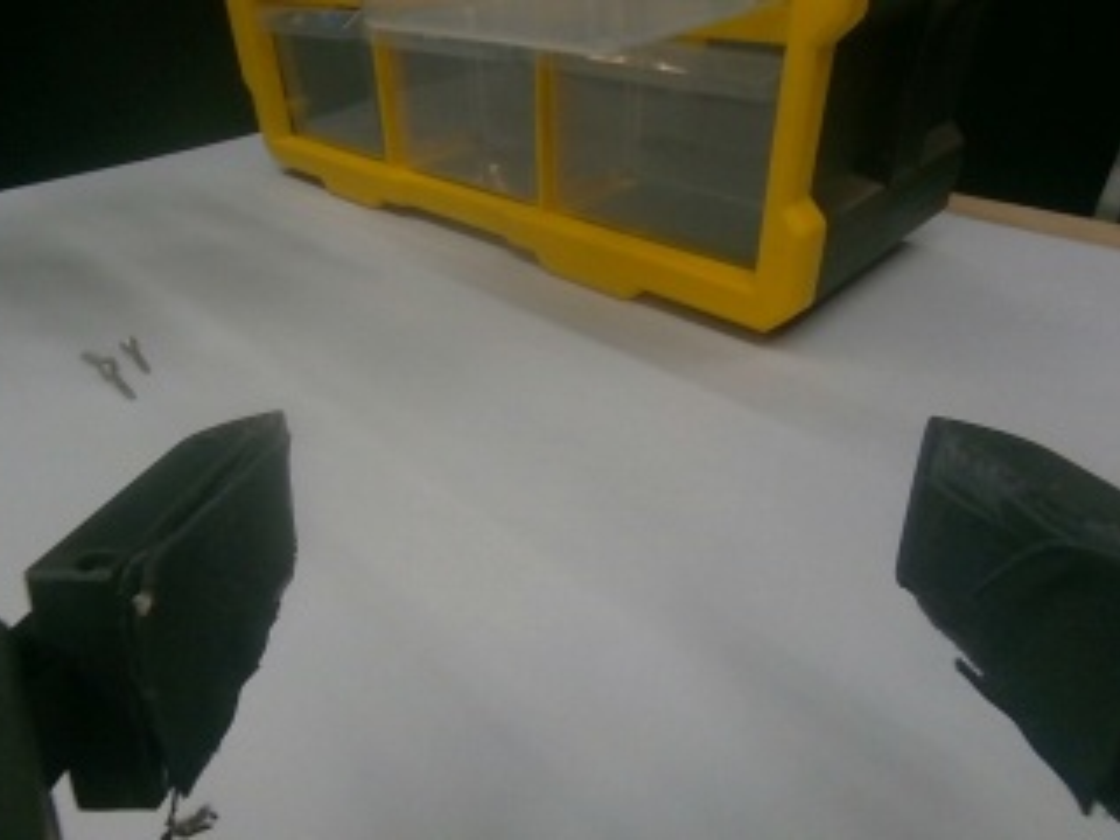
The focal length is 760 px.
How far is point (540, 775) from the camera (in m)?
0.160
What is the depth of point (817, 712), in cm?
16.8
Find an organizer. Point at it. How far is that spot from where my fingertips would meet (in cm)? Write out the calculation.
Where the fingertips would meet: at (579, 478), depth ≈ 11.2 cm
Organizer: at (715, 159), depth ≈ 28.8 cm
Forward = object depth - fingertip depth = 28.8 - 11.2 = 17.6 cm
Right of the fingertips ≈ 6.6 cm
Down from the fingertips ≈ -10.8 cm
Straight-line distance = √(forward² + right² + down²) = √(17.6² + 6.6² + (-10.8)²) = 21.7 cm
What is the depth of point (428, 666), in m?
0.184
